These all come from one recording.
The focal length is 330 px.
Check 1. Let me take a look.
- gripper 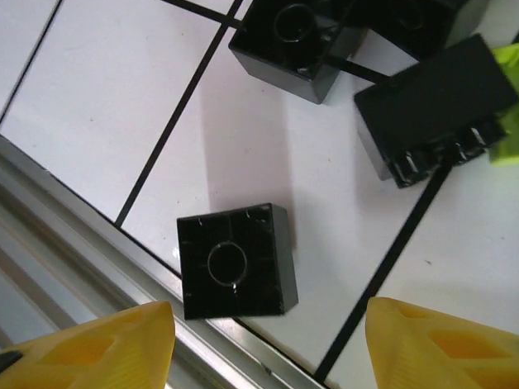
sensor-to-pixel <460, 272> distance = 96mm
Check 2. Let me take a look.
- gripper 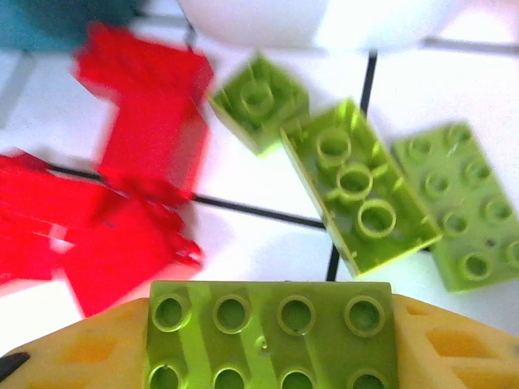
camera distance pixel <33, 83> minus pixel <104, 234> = 71mm
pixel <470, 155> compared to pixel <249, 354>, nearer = Pixel <249, 354>
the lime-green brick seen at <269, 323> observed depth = 72mm
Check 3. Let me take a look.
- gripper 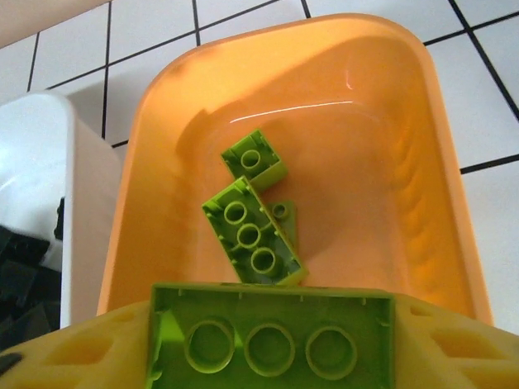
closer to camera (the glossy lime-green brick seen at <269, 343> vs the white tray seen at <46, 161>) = The glossy lime-green brick
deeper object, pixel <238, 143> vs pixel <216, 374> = Pixel <238, 143>
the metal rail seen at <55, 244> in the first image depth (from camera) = 150mm
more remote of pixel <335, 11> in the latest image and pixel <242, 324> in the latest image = Pixel <335, 11> in the latest image
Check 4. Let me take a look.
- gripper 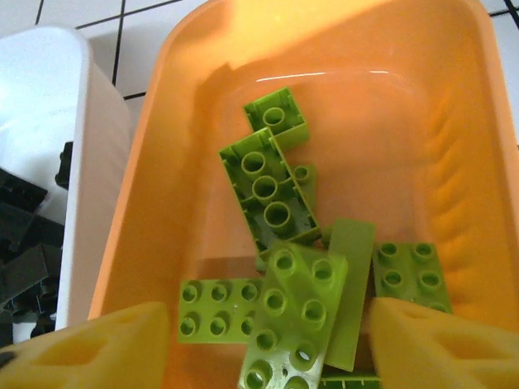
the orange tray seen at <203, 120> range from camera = 219mm
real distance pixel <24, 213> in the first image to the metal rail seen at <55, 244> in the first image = 26mm
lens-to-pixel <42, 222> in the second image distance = 133mm
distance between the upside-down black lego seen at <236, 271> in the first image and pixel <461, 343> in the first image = 59mm
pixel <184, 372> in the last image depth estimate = 174mm
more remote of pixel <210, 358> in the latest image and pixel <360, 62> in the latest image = Pixel <360, 62> in the latest image
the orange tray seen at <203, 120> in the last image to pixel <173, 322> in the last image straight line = 127mm
